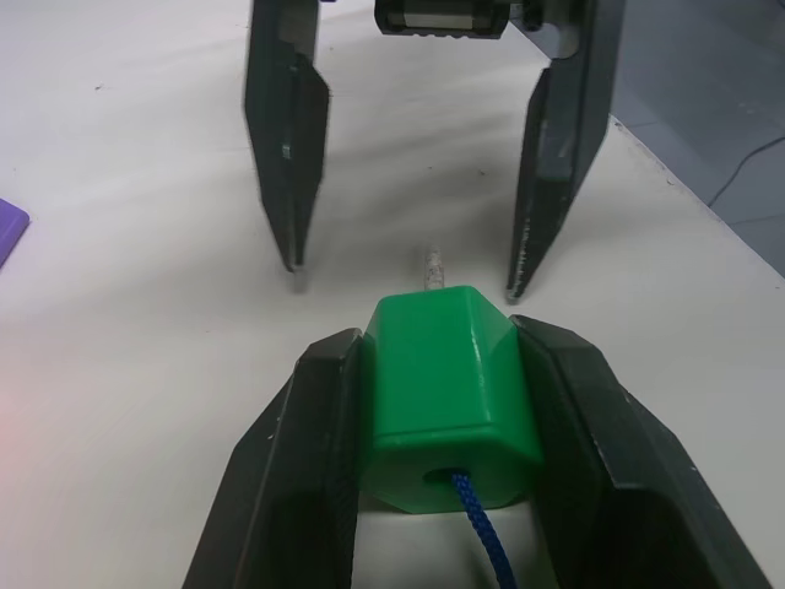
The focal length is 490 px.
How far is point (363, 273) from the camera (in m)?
0.128
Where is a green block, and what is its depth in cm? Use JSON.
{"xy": [449, 392], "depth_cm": 7.3}
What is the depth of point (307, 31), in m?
0.114
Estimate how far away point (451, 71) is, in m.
0.202
